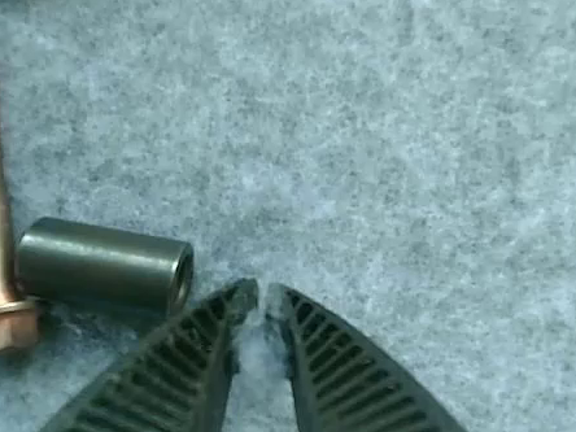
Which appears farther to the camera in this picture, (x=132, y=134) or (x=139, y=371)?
(x=132, y=134)

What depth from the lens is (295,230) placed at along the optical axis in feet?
0.46

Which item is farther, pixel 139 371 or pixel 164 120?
pixel 164 120

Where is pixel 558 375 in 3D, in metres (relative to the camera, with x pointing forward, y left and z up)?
(0.134, -0.061, -0.036)

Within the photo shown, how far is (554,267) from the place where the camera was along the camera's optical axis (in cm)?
13.7

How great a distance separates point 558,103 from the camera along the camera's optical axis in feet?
0.46

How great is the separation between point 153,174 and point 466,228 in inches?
2.99

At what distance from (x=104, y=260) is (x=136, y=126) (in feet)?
0.12

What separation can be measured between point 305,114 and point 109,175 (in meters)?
0.05

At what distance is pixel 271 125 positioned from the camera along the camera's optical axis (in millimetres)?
142

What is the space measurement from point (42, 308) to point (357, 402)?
0.258 ft

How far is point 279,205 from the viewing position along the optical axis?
0.14 meters

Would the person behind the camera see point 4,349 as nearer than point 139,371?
No

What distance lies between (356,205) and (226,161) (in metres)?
0.03

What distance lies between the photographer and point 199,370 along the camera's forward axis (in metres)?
0.10

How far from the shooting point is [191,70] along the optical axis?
144 millimetres

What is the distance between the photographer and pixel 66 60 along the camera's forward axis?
0.14 m

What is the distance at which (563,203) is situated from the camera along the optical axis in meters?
0.14

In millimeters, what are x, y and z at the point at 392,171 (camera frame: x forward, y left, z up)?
(140, -25, 11)

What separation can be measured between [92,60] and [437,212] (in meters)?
0.09

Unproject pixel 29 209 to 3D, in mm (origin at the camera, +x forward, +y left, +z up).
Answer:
(142, 62, 2)
